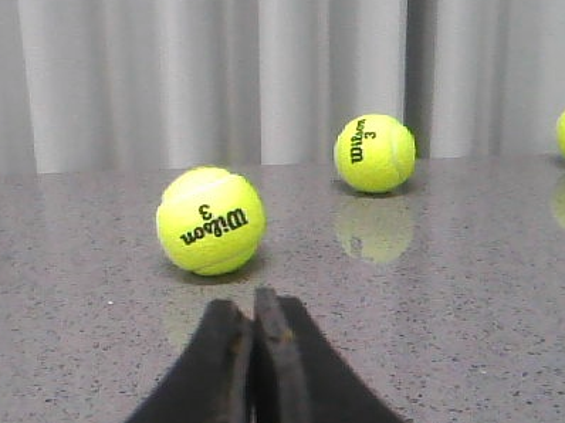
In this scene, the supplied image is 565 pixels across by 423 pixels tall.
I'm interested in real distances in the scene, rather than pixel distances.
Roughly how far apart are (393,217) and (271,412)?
0.458 m

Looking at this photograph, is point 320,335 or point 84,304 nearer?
point 320,335

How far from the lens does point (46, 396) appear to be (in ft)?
1.041

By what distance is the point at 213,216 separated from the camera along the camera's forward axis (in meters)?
0.413

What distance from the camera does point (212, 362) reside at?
3.79 inches

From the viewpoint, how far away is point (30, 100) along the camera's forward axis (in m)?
0.682

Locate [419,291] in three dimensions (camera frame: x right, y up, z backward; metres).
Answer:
(0.080, -0.047, -0.416)

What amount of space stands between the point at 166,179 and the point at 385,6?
27.3cm

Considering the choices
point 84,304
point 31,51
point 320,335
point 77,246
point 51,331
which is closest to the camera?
point 320,335

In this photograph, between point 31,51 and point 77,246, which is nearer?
point 77,246

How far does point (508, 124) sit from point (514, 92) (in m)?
0.033

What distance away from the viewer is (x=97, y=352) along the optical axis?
1.162 feet

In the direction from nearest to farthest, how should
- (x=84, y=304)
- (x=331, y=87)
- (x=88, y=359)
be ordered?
(x=88, y=359) → (x=84, y=304) → (x=331, y=87)

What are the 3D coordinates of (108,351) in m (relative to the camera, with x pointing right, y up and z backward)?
(-0.089, -0.071, -0.356)

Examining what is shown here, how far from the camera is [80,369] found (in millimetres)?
339

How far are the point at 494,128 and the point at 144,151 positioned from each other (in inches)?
14.74

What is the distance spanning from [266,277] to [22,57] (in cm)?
39.5

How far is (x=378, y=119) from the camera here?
0.590 m

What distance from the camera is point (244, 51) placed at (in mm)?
709

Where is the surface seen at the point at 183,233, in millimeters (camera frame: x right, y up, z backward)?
(-59, -13, -415)

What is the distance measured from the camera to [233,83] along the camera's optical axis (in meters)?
0.725

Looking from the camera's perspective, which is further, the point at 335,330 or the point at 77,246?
the point at 77,246

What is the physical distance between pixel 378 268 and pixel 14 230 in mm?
288
